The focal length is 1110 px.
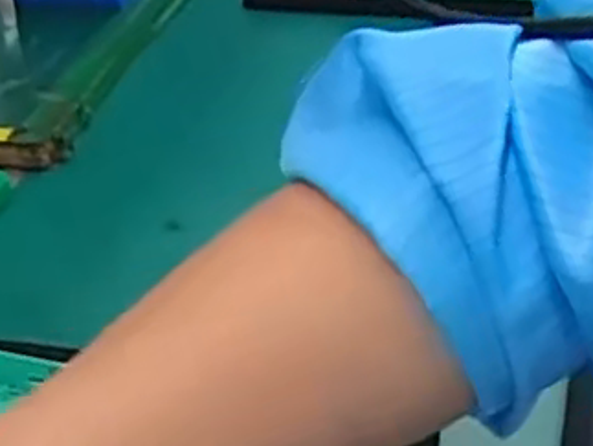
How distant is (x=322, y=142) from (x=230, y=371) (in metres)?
0.08

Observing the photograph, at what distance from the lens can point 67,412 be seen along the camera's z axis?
263 millimetres

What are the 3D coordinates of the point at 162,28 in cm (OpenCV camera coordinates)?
(-9.0, -13.1, 74.6)

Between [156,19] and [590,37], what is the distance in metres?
0.50

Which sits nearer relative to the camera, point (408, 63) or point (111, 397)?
point (111, 397)

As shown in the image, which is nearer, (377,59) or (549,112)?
(549,112)

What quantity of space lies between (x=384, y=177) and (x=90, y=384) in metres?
0.09

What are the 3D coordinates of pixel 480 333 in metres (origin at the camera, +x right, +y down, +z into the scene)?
(0.046, 0.027, 0.278)

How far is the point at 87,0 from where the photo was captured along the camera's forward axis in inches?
29.50

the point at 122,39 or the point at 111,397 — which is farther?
the point at 122,39

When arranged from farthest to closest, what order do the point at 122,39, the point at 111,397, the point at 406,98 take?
the point at 122,39
the point at 406,98
the point at 111,397

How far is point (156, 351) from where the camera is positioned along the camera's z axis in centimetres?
27.1

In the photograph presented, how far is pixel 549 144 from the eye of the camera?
279 millimetres

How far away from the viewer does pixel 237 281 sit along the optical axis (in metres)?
0.28

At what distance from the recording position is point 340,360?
27.8 centimetres

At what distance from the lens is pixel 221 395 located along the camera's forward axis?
0.874ft

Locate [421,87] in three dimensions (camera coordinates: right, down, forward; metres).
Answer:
(0.032, -0.035, 0.293)

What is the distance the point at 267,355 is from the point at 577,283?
0.248 feet

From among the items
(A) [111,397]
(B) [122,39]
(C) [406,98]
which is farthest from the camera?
(B) [122,39]

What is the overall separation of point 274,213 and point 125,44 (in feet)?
1.44

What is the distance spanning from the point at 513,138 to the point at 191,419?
105mm

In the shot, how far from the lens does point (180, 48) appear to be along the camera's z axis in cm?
71.9

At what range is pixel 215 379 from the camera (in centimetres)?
26.7
